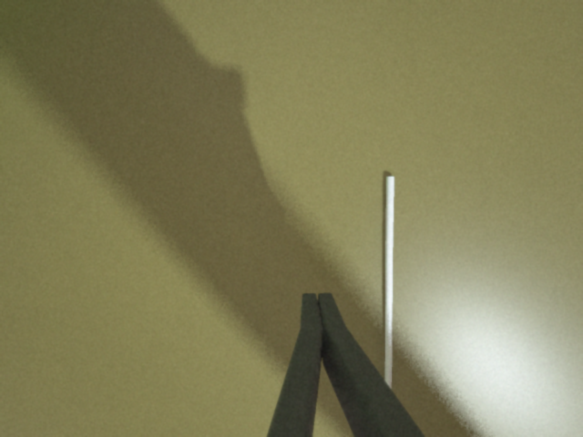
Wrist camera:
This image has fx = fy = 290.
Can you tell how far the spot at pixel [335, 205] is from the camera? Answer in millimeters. 160
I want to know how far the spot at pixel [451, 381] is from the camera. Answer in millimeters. 167
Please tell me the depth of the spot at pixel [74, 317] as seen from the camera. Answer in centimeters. 19.9
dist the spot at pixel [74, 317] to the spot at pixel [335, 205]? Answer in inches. 7.7
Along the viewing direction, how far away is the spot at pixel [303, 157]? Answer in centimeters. 15.8
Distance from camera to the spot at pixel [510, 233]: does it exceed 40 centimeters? No
